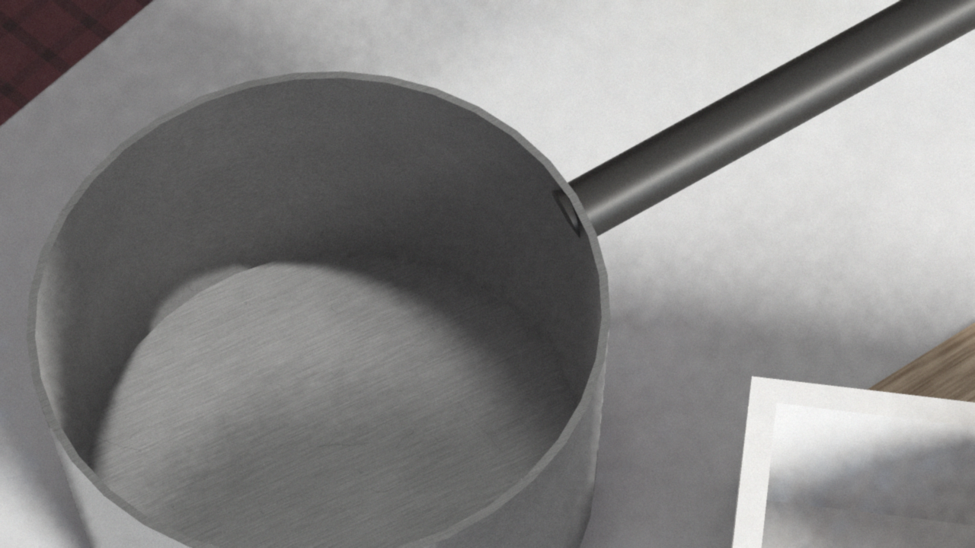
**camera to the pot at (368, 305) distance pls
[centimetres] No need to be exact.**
111 cm

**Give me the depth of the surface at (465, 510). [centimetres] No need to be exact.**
107 cm

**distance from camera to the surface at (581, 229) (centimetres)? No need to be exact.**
100 cm

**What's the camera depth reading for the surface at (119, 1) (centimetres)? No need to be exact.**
204 cm

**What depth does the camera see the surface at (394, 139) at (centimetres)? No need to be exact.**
106 cm

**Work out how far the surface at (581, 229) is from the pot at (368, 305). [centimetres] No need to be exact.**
14 cm

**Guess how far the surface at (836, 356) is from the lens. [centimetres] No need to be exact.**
110 cm

